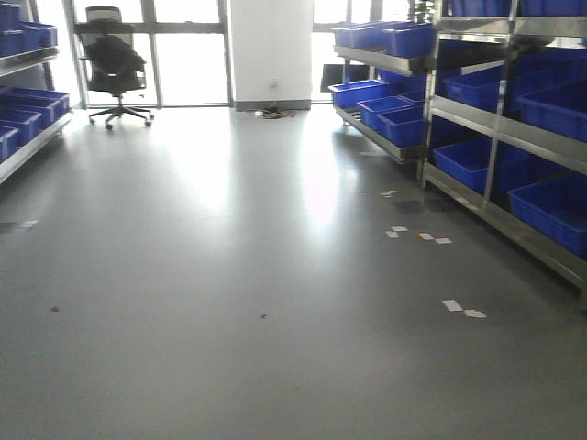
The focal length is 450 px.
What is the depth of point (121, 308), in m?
1.681
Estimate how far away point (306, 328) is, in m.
1.570
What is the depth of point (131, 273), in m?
1.907
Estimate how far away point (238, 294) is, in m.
1.776
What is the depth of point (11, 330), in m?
1.557
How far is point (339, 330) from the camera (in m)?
1.549
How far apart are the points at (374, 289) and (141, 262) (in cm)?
102.5
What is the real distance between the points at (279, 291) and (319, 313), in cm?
21.5
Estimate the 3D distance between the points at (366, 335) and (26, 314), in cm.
119.1
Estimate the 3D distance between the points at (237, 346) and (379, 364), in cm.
45.5
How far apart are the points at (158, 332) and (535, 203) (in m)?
1.655
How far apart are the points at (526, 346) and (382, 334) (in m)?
0.451
